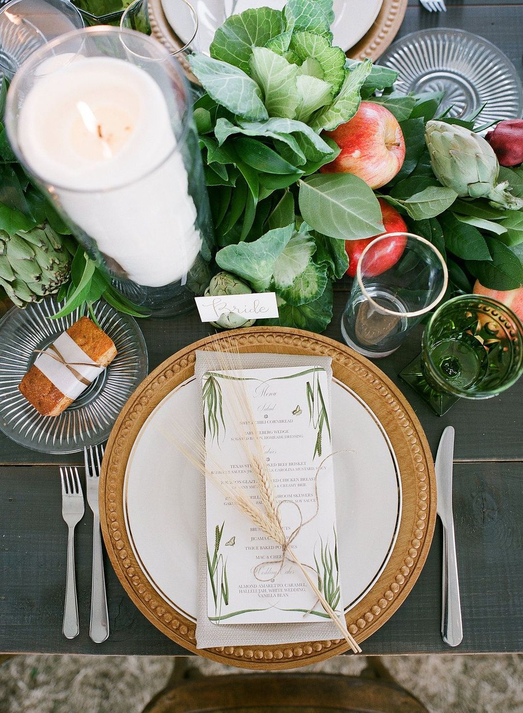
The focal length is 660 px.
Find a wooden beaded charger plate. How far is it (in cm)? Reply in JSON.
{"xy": [362, 496], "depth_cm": 64.9}
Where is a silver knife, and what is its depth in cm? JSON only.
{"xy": [448, 541], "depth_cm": 67.9}
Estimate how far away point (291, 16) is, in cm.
56.8
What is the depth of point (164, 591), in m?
0.627
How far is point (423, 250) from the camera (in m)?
0.638
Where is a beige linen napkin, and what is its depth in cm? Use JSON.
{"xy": [250, 631], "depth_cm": 61.3}
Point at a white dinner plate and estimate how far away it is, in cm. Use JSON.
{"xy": [179, 498], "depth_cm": 65.7}
